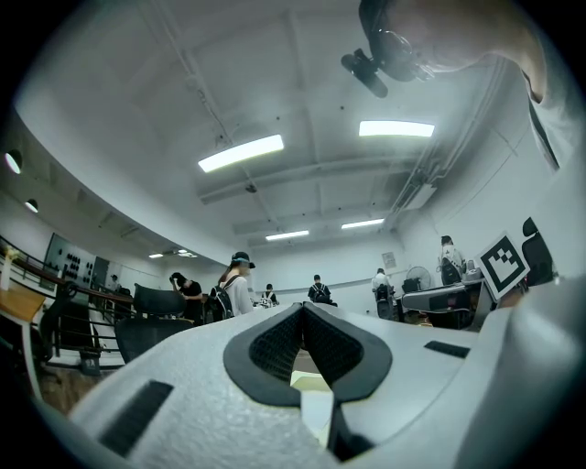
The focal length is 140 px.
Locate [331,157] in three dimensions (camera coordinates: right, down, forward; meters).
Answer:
(0.667, -1.591, 2.578)

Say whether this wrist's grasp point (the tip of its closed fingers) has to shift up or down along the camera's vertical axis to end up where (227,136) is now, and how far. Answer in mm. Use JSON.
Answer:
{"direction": "up", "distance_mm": 1332}

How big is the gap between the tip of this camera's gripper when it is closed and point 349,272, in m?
4.90

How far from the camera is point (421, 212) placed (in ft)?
10.84

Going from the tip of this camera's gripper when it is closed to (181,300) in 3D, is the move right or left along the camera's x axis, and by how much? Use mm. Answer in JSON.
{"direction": "left", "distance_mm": 726}

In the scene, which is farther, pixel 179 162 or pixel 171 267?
pixel 171 267

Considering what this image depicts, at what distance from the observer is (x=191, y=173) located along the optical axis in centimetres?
244.9

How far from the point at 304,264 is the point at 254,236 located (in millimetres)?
2115

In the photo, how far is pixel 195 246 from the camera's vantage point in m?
2.67

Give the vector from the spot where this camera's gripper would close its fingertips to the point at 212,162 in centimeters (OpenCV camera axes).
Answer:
(-117.7, -103.6, 147.2)

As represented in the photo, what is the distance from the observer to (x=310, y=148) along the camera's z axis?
240.8cm

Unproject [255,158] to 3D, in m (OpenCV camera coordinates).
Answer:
(-0.854, -1.505, 2.478)

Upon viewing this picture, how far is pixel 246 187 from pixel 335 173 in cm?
176.2

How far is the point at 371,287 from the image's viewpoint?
426.4 centimetres

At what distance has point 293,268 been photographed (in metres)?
4.88

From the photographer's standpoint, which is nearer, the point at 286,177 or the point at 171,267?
the point at 286,177

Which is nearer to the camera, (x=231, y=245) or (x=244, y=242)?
(x=231, y=245)

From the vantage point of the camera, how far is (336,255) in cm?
481.8

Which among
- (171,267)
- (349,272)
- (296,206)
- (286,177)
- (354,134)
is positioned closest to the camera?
(354,134)

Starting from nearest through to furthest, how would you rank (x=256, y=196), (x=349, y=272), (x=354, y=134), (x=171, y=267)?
1. (x=354, y=134)
2. (x=256, y=196)
3. (x=349, y=272)
4. (x=171, y=267)

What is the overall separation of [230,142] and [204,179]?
1660 millimetres

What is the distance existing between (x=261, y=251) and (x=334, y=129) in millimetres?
4626

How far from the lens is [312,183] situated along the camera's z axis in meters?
3.10

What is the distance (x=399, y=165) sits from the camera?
251.8 cm

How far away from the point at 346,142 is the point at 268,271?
4600 mm

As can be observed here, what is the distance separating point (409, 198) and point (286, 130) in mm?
3178

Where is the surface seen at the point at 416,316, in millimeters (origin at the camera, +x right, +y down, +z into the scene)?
(3340, 2335, 2917)
